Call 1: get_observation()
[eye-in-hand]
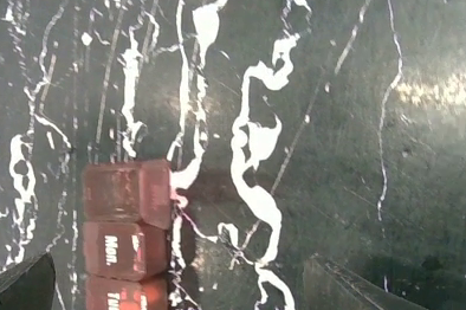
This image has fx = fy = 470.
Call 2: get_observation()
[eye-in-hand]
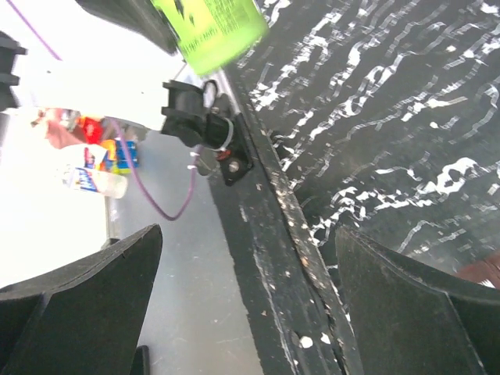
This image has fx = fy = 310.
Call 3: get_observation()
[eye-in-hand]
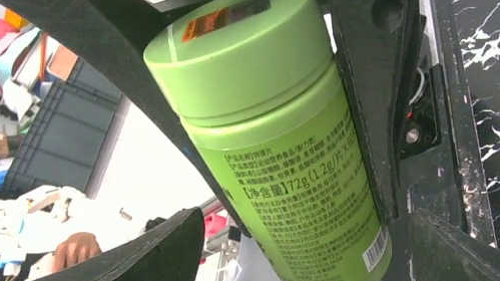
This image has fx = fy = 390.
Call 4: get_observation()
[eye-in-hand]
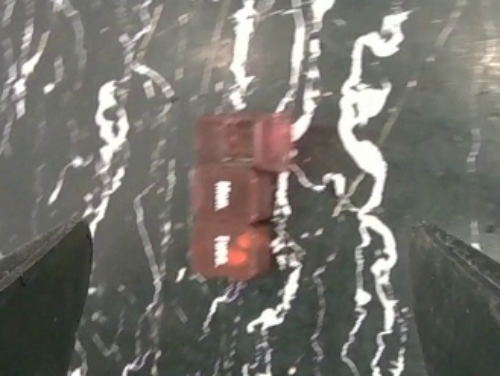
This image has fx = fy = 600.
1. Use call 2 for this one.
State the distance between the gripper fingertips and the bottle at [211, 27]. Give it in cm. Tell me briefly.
Approximately 10 cm.
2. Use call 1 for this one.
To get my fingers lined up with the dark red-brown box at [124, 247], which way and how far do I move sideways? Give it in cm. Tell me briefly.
Just about 3 cm to the left.
